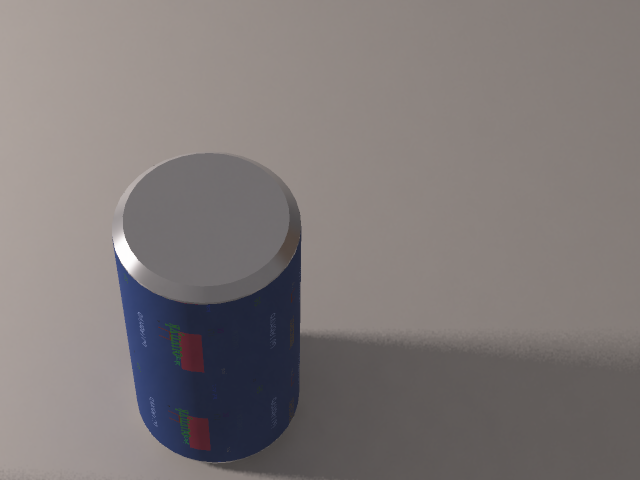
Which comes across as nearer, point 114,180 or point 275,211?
point 275,211

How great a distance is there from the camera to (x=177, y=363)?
1.841 ft

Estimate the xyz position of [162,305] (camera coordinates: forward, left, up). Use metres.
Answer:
(0.533, 0.054, -0.022)

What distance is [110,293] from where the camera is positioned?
2.199 feet

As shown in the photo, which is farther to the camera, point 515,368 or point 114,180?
point 114,180

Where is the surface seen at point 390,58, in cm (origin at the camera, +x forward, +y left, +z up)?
(75.4, -3.4, 8.8)

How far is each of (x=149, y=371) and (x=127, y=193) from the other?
0.235ft

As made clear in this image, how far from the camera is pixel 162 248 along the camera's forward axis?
535mm

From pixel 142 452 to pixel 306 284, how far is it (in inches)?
4.14

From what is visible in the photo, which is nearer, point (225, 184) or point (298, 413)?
point (225, 184)

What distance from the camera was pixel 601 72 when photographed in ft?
2.463

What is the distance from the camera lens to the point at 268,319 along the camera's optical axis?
0.550 metres

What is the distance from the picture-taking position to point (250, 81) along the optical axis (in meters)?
0.743

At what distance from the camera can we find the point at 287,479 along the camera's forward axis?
61.9 cm

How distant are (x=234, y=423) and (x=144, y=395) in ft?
0.122

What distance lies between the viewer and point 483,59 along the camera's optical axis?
2.475 ft

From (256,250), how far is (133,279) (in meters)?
0.043
